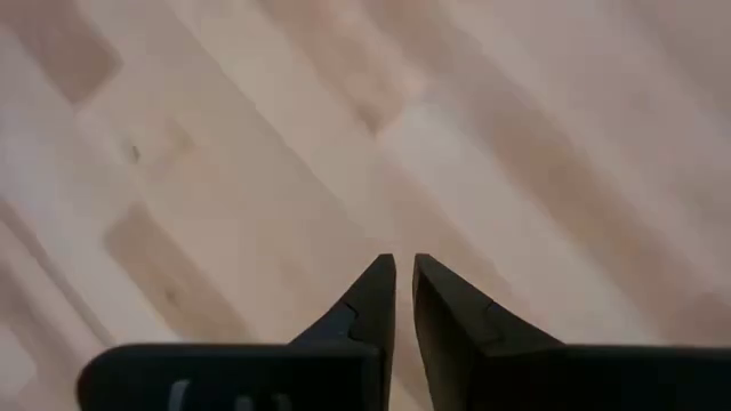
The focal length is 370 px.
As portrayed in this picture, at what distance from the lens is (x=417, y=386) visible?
22.4 cm

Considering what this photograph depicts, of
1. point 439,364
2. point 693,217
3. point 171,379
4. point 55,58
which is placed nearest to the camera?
point 171,379

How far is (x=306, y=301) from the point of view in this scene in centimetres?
22.8

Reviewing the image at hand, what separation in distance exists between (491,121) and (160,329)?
0.243m

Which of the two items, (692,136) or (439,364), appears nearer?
(439,364)

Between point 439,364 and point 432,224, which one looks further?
point 432,224

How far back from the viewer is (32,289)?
0.236 m

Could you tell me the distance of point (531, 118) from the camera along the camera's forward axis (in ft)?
0.731

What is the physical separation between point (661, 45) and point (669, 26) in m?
0.012

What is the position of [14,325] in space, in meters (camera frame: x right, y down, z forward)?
(-0.229, 0.076, 0.237)

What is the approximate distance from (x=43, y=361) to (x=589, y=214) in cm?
35.4

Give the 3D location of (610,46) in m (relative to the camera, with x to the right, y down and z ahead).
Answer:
(0.145, -0.097, 0.221)

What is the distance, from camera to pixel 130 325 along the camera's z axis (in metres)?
0.233

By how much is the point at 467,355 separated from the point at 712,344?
0.797 ft

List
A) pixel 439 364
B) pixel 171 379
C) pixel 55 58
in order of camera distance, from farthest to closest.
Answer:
1. pixel 55 58
2. pixel 439 364
3. pixel 171 379

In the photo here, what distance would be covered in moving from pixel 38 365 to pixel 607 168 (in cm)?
37.7

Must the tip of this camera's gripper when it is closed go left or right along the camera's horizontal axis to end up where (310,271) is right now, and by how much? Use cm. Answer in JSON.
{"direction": "left", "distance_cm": 4.7}

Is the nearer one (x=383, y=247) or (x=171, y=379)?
(x=171, y=379)

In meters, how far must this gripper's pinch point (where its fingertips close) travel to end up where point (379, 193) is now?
0.121

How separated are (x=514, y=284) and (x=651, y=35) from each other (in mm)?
171

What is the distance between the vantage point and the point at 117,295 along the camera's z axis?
234 millimetres

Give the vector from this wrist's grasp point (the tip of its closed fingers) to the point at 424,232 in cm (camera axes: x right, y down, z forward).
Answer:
(2.2, -0.3, 11.6)

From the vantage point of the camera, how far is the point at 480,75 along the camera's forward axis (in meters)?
0.225

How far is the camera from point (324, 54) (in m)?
0.230

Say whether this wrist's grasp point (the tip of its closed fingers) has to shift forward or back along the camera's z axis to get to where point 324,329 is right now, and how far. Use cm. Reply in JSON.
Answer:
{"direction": "back", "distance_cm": 4.5}

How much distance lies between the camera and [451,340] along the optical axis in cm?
7.4

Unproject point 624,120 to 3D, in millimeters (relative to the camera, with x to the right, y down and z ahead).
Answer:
(152, -52, 220)
